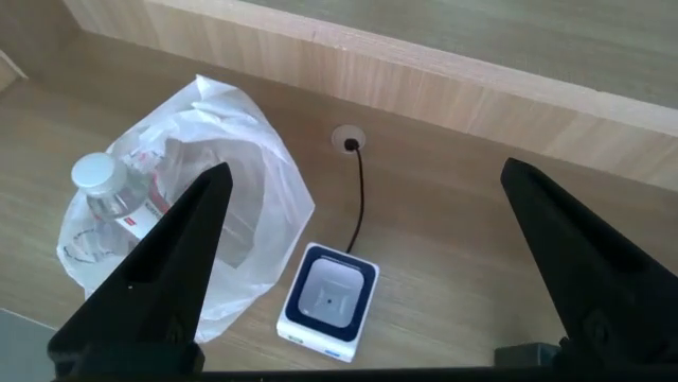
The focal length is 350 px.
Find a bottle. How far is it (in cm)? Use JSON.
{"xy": [123, 201], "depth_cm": 34.2}
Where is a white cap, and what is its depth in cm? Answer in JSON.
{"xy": [100, 171], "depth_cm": 32.4}
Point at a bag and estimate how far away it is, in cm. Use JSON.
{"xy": [208, 128], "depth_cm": 43.1}
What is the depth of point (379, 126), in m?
0.627
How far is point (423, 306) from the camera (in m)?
0.486
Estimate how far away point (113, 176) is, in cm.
32.9
